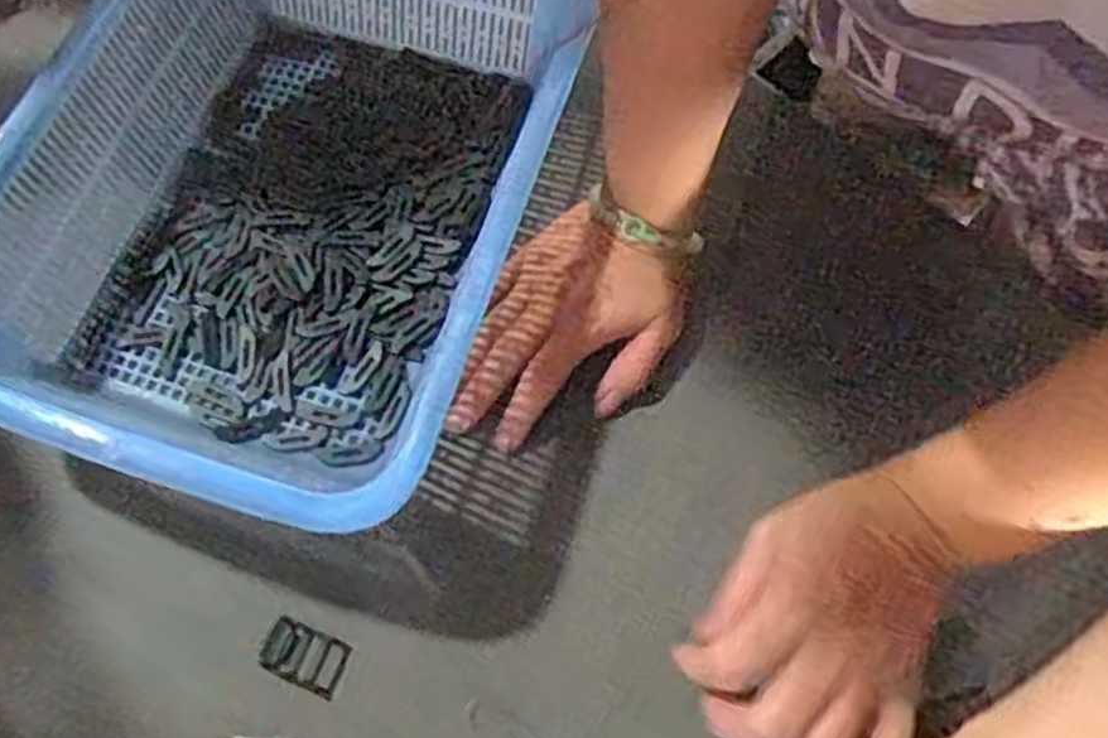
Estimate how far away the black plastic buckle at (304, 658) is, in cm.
43.1
